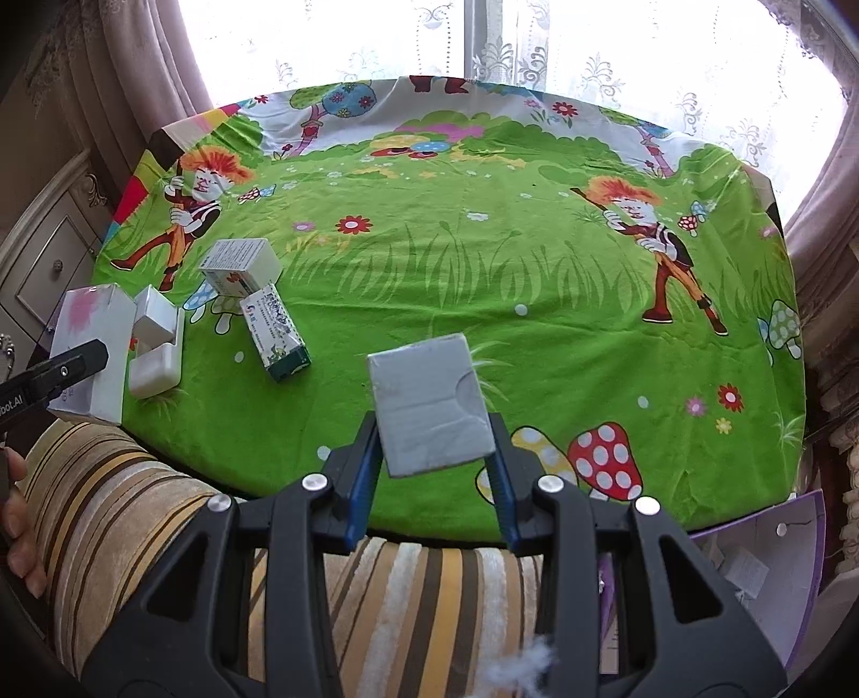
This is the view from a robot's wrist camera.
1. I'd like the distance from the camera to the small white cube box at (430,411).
Approximately 9.8 cm.
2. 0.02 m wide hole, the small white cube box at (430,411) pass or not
no
